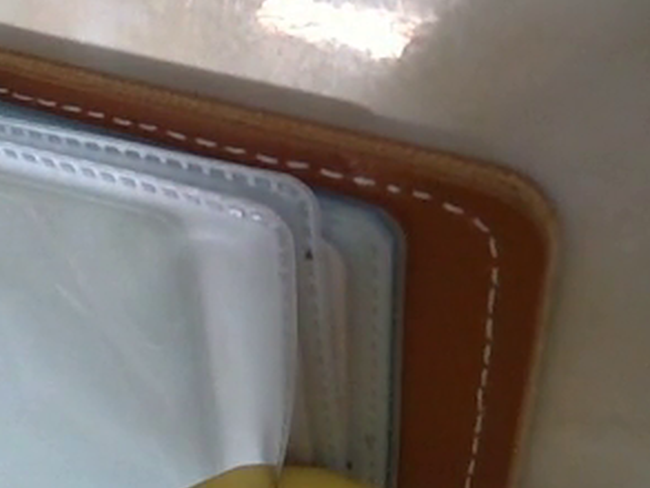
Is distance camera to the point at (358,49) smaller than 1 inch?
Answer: No.
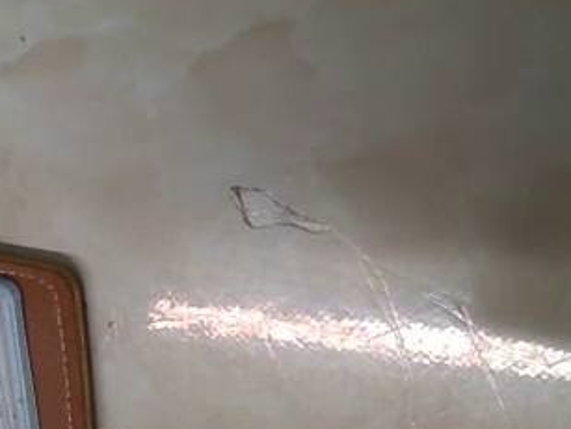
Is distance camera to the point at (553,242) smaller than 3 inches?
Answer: No.
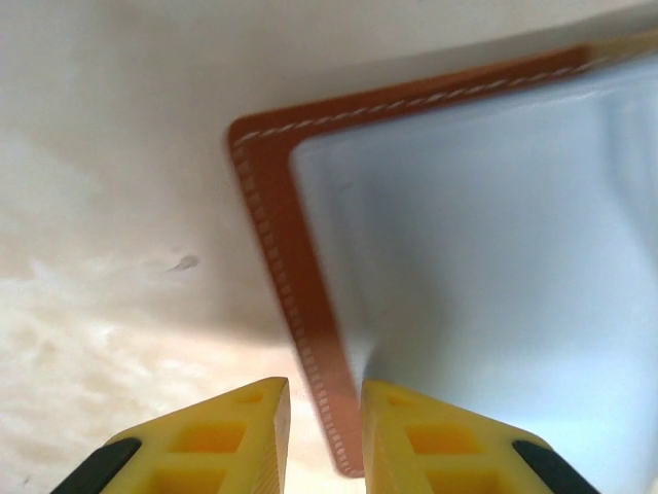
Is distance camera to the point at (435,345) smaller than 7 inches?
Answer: Yes.
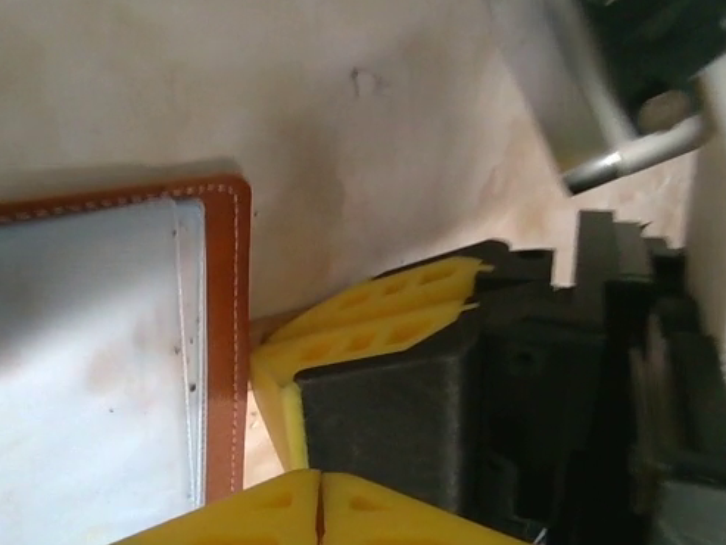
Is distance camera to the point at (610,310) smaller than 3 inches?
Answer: No.
